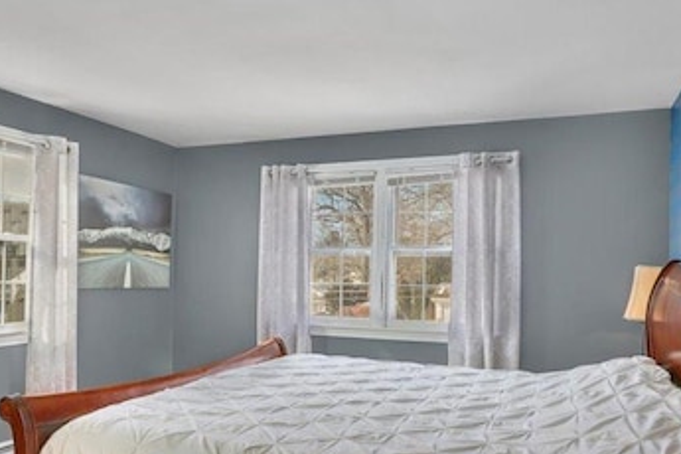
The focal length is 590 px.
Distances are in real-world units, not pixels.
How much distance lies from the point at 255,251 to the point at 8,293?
6.34ft

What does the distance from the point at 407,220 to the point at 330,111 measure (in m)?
1.06

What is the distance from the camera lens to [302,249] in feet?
15.4

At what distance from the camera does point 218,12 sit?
2.57 meters

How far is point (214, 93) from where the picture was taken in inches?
145

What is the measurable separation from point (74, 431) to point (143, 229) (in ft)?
10.3

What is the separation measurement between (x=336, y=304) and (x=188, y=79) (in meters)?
2.12

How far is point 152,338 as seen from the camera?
4.87m

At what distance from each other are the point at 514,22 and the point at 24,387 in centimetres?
350

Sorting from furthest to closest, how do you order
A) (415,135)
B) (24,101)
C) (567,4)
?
(415,135) → (24,101) → (567,4)

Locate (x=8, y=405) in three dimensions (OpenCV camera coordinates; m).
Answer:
(-1.06, 0.57, 1.79)

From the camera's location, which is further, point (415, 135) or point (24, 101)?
point (415, 135)

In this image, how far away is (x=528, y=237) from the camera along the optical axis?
4.21 m

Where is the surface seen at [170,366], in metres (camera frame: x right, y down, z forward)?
(-1.51, 1.24, 5.08)

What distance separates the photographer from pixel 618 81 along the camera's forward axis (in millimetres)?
3491

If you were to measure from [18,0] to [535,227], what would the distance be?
10.9 feet

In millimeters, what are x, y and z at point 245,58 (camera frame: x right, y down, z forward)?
(-495, -854, 3099)

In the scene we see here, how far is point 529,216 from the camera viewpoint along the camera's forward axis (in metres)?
4.21

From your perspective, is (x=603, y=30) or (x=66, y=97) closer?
(x=603, y=30)

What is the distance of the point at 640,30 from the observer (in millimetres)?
2805

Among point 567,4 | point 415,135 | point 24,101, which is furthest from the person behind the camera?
point 415,135

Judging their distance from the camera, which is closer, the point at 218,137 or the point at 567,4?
the point at 567,4

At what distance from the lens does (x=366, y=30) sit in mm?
2772
